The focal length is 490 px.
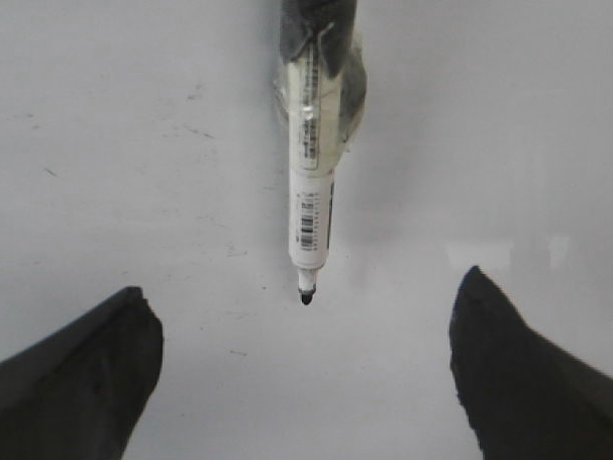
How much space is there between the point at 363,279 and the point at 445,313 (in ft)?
0.142

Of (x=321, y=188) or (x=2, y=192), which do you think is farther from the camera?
(x=2, y=192)

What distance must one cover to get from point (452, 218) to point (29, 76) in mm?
159

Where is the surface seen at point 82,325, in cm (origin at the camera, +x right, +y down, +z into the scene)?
(-4.4, 1.9, 9.8)

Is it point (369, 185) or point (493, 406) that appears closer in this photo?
point (493, 406)

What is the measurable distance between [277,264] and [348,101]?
82 millimetres

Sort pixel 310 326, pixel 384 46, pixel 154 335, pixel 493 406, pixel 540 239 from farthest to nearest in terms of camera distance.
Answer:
pixel 310 326
pixel 540 239
pixel 384 46
pixel 154 335
pixel 493 406

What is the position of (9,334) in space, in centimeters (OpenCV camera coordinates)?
(-13.2, 4.6, 22.3)

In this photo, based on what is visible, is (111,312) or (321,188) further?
(321,188)

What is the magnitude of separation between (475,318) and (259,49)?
0.108m

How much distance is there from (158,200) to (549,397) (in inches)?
5.92

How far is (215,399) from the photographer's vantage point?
0.250 metres

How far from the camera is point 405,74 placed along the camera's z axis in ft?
0.539

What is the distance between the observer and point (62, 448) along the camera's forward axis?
8.3 centimetres

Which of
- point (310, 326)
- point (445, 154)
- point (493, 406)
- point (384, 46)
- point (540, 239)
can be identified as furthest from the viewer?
point (310, 326)

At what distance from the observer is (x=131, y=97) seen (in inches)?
6.55

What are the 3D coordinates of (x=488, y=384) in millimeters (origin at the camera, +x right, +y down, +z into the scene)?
(34, 29, 94)

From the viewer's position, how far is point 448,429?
0.877ft

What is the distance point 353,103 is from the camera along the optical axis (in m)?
0.152

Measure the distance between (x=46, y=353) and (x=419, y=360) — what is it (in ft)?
0.608

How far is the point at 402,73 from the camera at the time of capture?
6.46 inches

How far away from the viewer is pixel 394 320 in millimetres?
225

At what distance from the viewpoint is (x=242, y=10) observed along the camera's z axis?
153 mm
